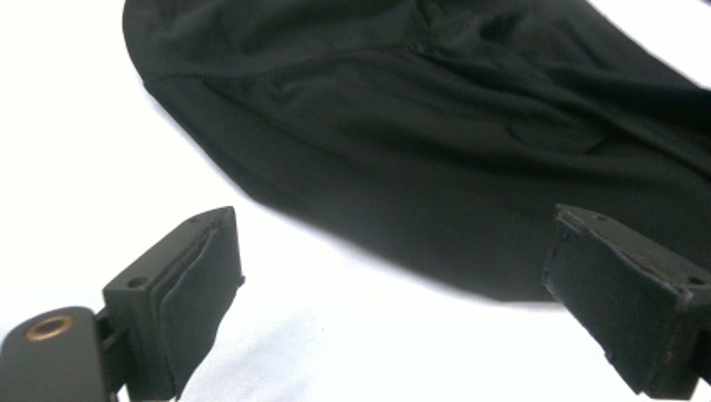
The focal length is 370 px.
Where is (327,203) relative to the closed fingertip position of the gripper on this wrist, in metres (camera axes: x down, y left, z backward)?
(-0.006, 0.022, -0.048)

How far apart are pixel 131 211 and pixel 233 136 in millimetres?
55

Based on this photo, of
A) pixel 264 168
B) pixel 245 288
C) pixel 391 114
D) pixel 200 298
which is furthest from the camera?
pixel 391 114

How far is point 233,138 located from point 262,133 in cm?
1.4

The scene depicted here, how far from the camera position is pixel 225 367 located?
0.401 feet

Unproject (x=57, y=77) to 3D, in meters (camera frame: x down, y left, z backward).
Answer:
(-0.062, 0.150, -0.182)

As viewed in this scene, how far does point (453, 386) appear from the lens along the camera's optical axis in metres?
0.131

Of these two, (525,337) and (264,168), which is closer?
(525,337)

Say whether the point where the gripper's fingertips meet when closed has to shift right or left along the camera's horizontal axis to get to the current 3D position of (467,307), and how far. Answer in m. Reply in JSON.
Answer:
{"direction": "right", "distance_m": 0.036}

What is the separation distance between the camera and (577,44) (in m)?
0.266

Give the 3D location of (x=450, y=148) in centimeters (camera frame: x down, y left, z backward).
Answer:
(-2.7, -4.8, -18.5)

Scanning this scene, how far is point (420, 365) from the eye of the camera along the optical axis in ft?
0.435

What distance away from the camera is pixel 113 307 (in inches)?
2.44

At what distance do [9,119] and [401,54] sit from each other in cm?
20.5

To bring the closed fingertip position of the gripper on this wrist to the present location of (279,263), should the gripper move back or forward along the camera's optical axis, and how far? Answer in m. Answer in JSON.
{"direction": "forward", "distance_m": 0.032}

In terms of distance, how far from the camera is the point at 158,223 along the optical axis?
0.483ft

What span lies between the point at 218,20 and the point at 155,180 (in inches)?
4.27

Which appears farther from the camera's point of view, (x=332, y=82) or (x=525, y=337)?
(x=332, y=82)

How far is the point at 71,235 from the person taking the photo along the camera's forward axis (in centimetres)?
13.9

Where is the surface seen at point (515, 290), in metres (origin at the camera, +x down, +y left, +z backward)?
(0.038, -0.068, -0.154)

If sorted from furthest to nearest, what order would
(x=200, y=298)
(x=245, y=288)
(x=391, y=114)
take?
(x=391, y=114) > (x=245, y=288) > (x=200, y=298)

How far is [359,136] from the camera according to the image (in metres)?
0.186

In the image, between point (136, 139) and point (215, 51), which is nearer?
point (136, 139)

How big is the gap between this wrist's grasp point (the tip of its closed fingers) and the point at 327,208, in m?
0.052

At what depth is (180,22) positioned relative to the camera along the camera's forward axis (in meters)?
0.206

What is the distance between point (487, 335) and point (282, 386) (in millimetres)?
80
